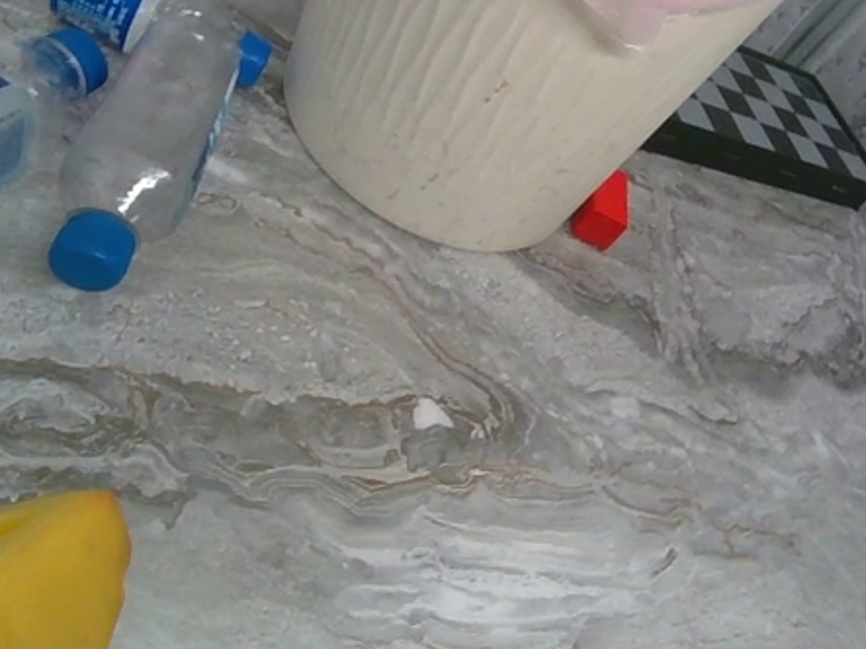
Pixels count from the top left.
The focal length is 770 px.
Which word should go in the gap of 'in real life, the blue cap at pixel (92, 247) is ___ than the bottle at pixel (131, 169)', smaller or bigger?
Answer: smaller
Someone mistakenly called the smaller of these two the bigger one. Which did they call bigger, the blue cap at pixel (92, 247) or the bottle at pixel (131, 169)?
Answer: the blue cap
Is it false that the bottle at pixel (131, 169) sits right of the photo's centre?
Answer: yes
